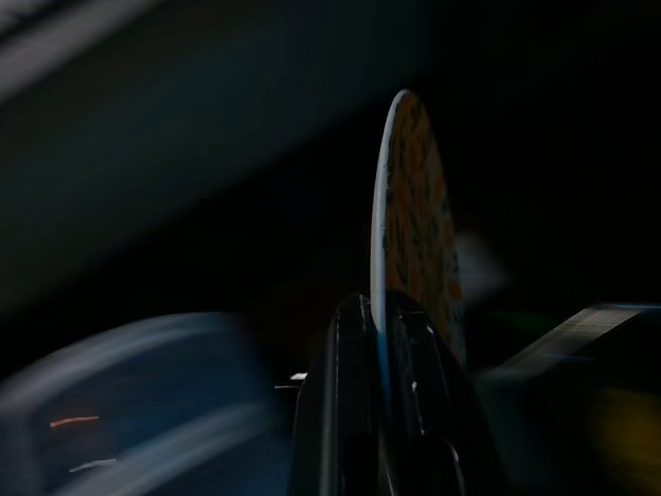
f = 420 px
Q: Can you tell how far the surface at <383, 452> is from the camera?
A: 7.2 centimeters
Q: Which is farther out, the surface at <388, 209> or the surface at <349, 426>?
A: the surface at <388, 209>
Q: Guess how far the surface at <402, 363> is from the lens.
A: 7.9 centimeters
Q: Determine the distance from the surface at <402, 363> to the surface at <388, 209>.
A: 5.0 centimeters
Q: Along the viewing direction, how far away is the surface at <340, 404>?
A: 7.1 centimeters
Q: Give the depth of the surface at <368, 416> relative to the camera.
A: 6.9 centimeters
